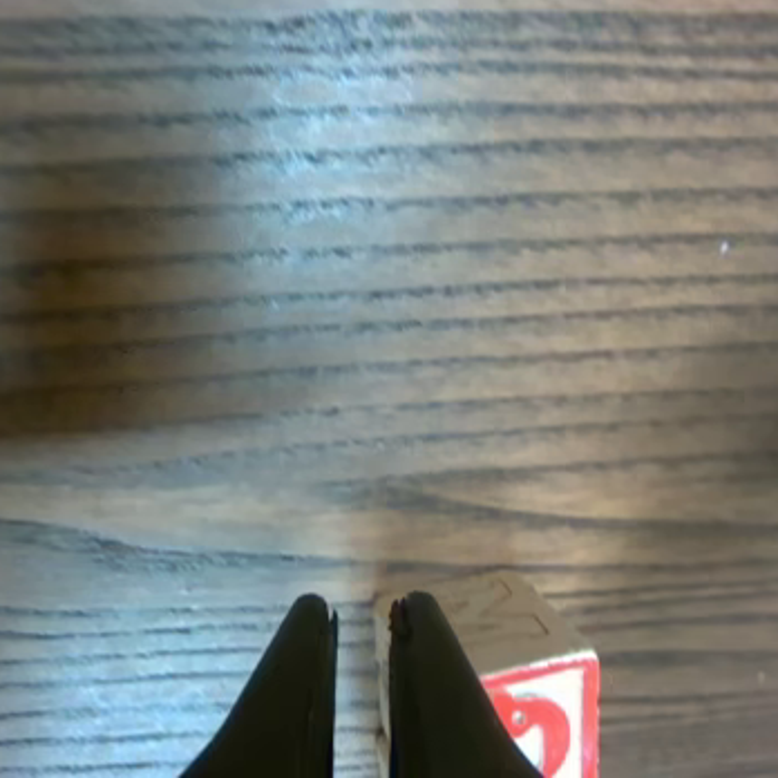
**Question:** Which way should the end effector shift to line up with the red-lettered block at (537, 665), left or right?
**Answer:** right

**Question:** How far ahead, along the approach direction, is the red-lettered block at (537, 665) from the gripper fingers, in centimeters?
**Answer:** 1.1 centimeters

